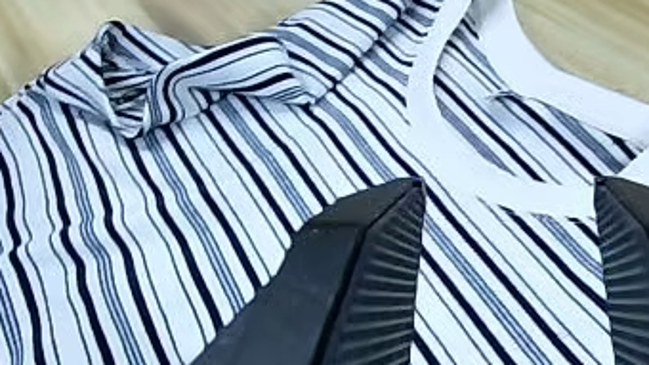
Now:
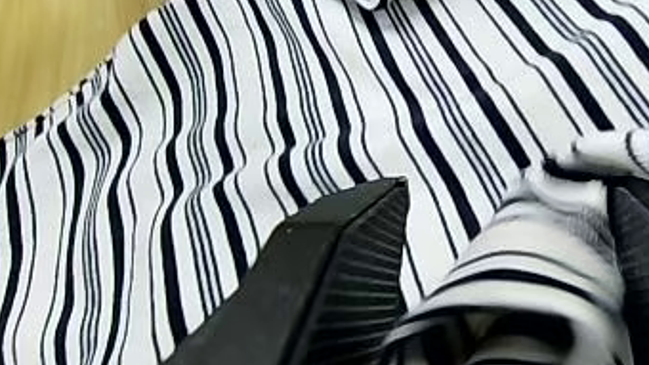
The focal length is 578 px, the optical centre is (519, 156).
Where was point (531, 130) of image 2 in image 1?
[233, 210]
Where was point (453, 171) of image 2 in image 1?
[183, 235]
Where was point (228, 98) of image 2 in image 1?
[15, 195]
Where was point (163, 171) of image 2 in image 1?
out of view
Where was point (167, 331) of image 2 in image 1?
out of view
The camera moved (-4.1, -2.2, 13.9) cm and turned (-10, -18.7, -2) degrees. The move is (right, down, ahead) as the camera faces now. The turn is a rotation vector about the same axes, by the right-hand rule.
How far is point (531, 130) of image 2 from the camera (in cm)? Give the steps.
Match in image 1: (233, 210)
Lens distortion: small
Corrected for the turn = (233, 210) rotated by (10, 18.7, 2) degrees = (442, 102)
Disparity in x = 442 - 531 = -89 px
Pixels from centre = 442 - 519 = -77 px
Depth = (focal length * move right - pixels from centre * move ahead) / disparity = (578 * (-4.1) - (-77) * 13.9) / (-89) = (-2369.8 - (-1070.3)) / (-89) = -1299.5 / (-89) = 14.6 cm
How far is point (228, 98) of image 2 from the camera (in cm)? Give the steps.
Match in image 1: (15, 195)
Lens distortion: small
Corrected for the turn = (15, 195) rotated by (10, 18.7, 2) degrees = (280, 84)
Disparity in x = 280 - 228 = 52 px
Pixels from centre = 280 - 519 = -239 px
Depth = (focal length * move right - pixels from centre * move ahead) / disparity = (578 * (-4.1) - (-239) * 13.9) / 52 = (-2369.8 - (-3322.1)) / 52 = 952.3 / 52 = 18.3 cm
